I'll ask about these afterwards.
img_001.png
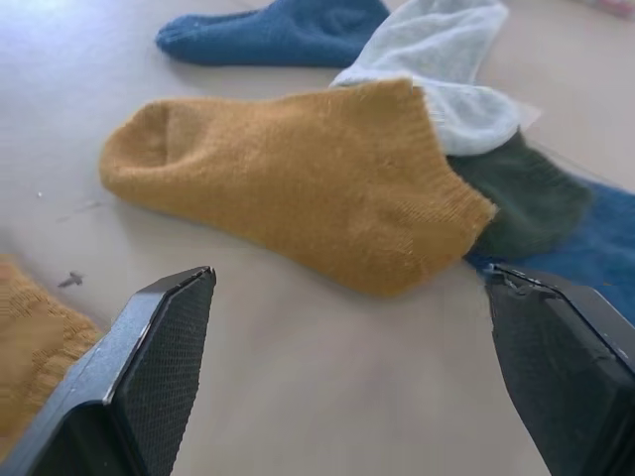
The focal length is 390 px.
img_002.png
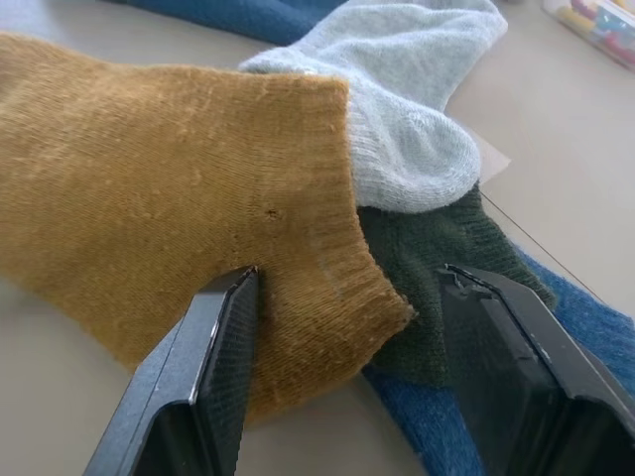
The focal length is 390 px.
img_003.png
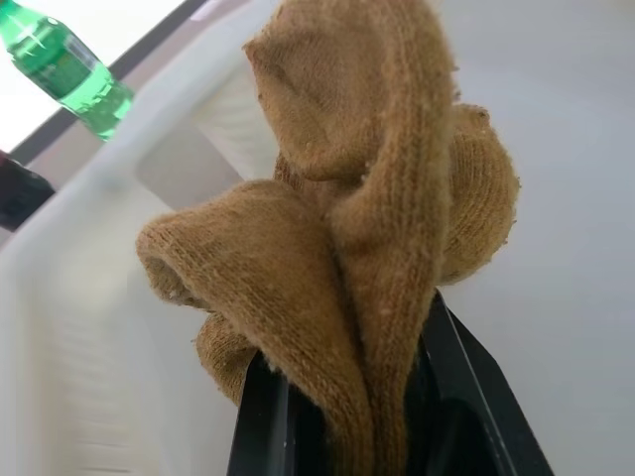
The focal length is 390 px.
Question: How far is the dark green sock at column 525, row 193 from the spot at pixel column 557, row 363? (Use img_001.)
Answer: About 11.9 cm, straight-line.

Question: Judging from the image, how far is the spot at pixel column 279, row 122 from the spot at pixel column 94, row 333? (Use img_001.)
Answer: About 10.8 cm, straight-line.

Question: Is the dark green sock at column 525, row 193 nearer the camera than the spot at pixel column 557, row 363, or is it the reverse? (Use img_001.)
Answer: The spot at pixel column 557, row 363 is in front.

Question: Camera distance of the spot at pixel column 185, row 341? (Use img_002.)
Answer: That's 7.1 cm.

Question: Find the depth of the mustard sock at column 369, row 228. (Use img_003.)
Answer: Around 5.9 cm.

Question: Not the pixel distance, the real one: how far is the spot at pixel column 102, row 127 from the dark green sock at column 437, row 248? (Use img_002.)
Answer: 10.0 cm or so.

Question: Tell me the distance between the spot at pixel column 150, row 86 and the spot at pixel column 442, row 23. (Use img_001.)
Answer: approx 17.2 cm

